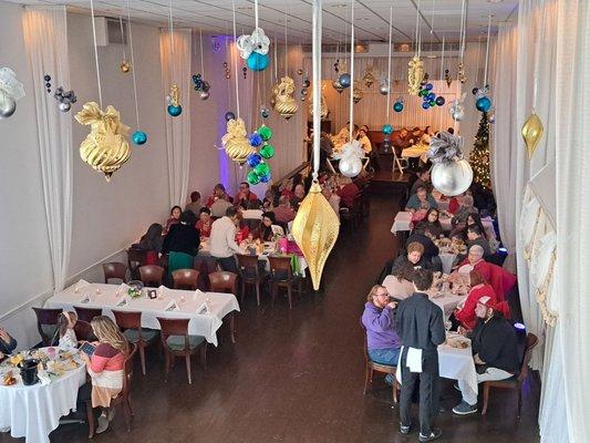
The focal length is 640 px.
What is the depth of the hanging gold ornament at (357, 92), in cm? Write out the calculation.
Endpoints: (357, 81), (357, 103)
Real size ≈ 35.0 cm
Size in the image = 103 - 81 = 22 px
Distance from the camera = focal length · real size / size in the image = 640 · 35.0 / 22 = 1018.2 cm
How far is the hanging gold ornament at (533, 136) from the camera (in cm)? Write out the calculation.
Endpoints: (534, 113), (529, 158)
Real size ≈ 34.4 cm
Size in the image = √((534 - 529)² + (158 - 113)²) = 45 px
Distance from the camera = focal length · real size / size in the image = 640 · 34.4 / 45 = 489.2 cm
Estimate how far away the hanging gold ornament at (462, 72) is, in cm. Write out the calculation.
Endpoints: (459, 62), (463, 83)
Real size ≈ 27.9 cm
Size in the image = √((463 - 459)² + (83 - 62)²) = 21 px
Distance from the camera = focal length · real size / size in the image = 640 · 27.9 / 21 = 850.3 cm
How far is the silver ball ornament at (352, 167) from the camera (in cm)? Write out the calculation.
Endpoints: (338, 168), (362, 168)
Real size ≈ 13.4 cm
Size in the image = 362 - 338 = 24 px
Distance from the camera = focal length · real size / size in the image = 640 · 13.4 / 24 = 357.3 cm
